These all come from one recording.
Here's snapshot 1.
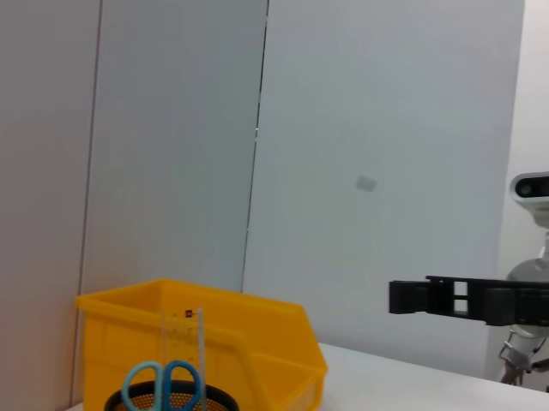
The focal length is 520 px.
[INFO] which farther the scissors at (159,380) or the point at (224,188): point at (224,188)
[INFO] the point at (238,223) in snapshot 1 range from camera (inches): 35
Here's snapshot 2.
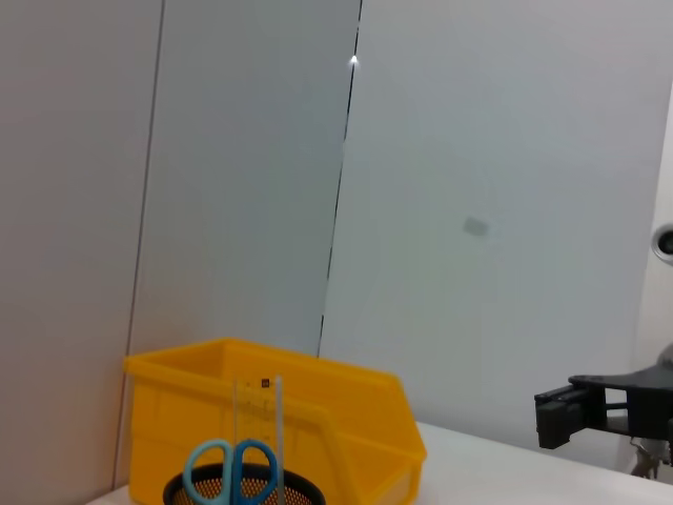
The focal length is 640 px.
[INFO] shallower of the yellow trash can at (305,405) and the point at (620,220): yellow trash can at (305,405)
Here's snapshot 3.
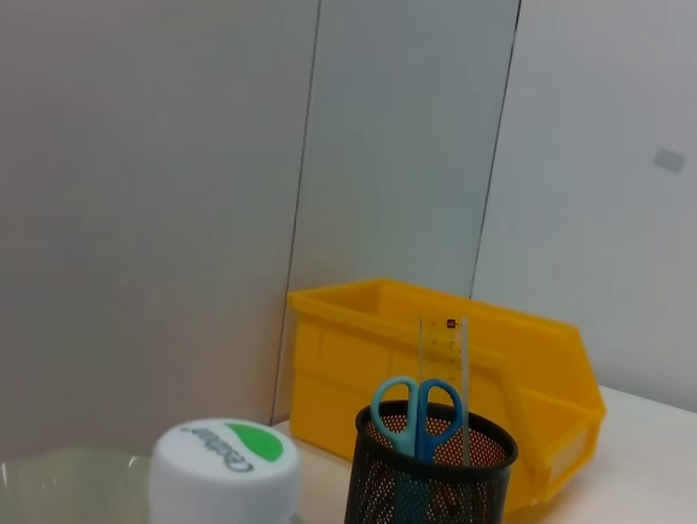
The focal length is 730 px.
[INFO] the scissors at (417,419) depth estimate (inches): 16
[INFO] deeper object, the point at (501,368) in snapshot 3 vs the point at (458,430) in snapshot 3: point at (501,368) in snapshot 3
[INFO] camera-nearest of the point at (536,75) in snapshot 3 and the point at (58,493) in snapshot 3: point at (58,493) in snapshot 3
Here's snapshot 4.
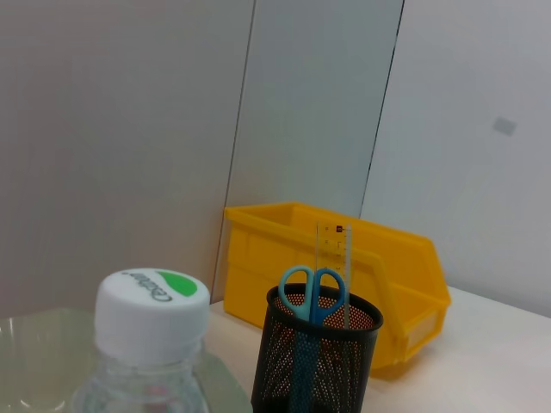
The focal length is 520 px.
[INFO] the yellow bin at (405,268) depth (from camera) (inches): 23
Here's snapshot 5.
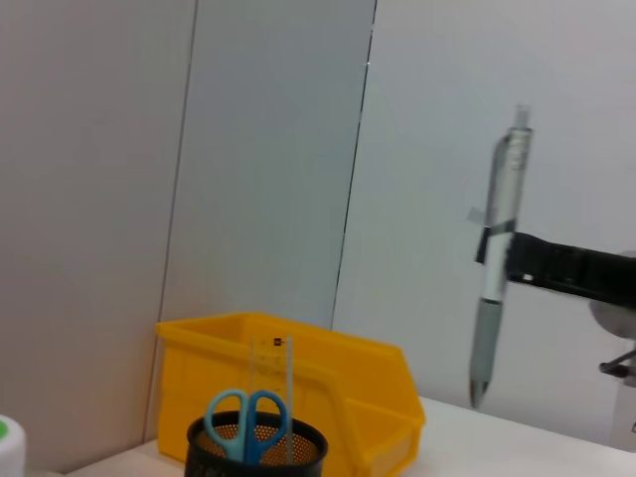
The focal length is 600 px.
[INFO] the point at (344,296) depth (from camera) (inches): 37
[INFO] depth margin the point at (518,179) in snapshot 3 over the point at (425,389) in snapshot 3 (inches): 20
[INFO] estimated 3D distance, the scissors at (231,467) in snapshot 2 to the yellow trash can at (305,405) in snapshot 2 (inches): 4
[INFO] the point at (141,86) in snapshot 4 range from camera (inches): 18
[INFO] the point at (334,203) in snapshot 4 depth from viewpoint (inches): 33
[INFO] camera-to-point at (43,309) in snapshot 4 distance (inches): 17
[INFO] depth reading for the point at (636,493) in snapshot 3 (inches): 23
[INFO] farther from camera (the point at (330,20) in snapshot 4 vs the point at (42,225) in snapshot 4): point at (330,20) in snapshot 4
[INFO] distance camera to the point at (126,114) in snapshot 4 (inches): 18
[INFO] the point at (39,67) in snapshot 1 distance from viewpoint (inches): 18
